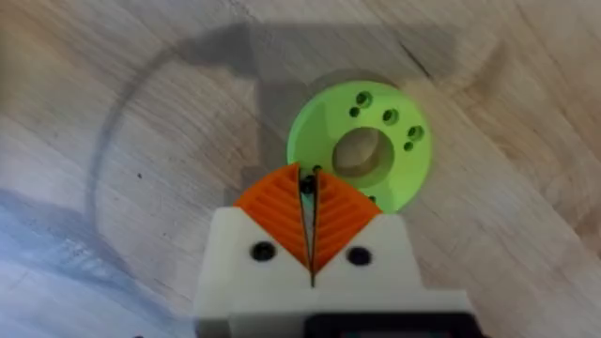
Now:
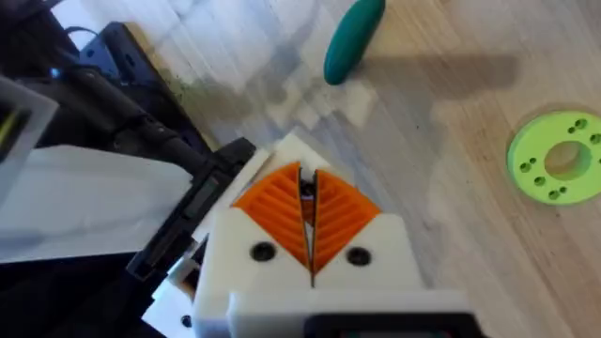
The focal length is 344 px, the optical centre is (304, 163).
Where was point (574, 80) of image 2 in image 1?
[331, 39]
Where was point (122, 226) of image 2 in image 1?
out of view
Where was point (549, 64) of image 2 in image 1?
[288, 24]
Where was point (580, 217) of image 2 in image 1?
[414, 221]
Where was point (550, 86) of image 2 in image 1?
[304, 57]
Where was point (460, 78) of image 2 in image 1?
[167, 81]
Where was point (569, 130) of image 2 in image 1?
[352, 113]
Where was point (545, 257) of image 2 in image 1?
hidden
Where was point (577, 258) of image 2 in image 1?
[430, 272]
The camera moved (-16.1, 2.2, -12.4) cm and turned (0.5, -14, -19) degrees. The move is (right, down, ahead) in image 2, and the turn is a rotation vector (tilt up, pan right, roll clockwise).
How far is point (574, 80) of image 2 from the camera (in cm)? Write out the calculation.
In image 1: (331, 39)
Lens distortion: small
Corrected for the turn = (331, 39) rotated by (-0.5, 14, 19) degrees = (459, 65)
Disparity in x = 459 - 574 = -115 px
Pixels from centre = 459 - 304 = 155 px
Depth = (focal length · move right - pixels from centre · move ahead) / disparity = (344 · (-16.1) - 155 · (-12.4)) / (-115) = (-5538.4 - (-1922)) / (-115) = -3616.4 / (-115) = 31.4 cm
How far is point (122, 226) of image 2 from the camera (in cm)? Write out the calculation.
In image 1: out of view, so can't triangulate
Estimated depth ≈ 18.1 cm
